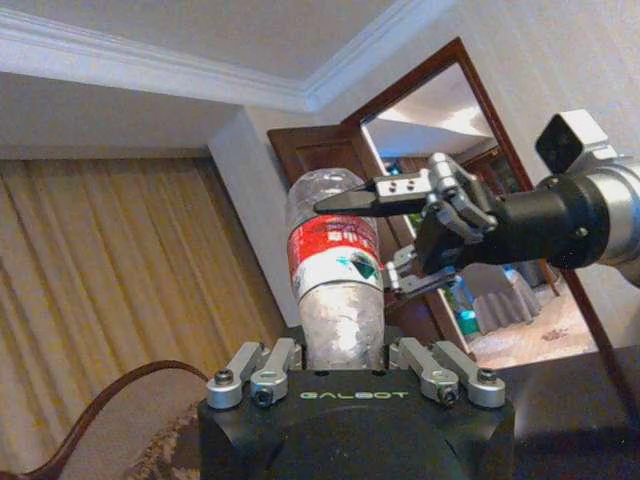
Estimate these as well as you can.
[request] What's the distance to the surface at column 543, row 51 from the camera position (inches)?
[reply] 78.3 in or so.
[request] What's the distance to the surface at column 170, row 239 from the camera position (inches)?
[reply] 100.5 in or so.
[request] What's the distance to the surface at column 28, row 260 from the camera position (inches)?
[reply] 75.7 in or so.
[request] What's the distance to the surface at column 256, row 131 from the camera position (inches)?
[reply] 91.9 in or so.
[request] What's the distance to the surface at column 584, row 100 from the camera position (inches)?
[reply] 75.4 in or so.
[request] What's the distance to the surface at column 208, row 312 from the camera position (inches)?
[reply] 99.9 in or so.
